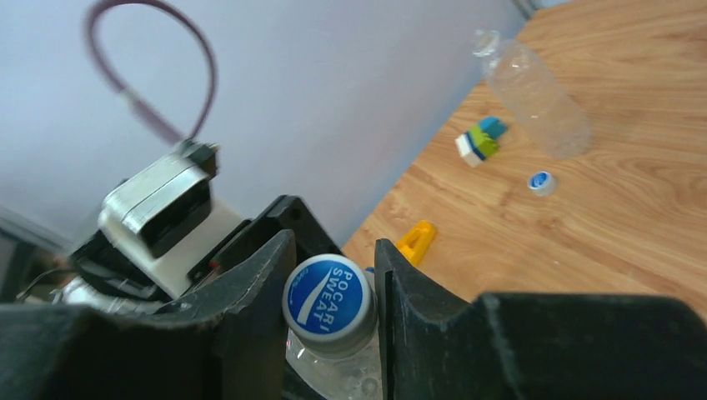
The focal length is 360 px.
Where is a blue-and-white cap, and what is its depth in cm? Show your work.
Location: (328, 297)
Opposite edges: (298, 265), (363, 345)
Span in the image = √((363 − 298)² + (345 − 265)²) = 103 px
Physical span ≈ 3.2 cm
Depth = focal length × physical span ÷ span in the image = 360 × 3.2 ÷ 103 = 11.2 cm
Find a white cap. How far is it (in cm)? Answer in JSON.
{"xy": [541, 182], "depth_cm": 46.4}
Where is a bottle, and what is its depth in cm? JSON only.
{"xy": [551, 117], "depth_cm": 43.2}
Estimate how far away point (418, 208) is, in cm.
68.3
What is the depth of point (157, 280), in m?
0.188
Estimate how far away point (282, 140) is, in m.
0.765
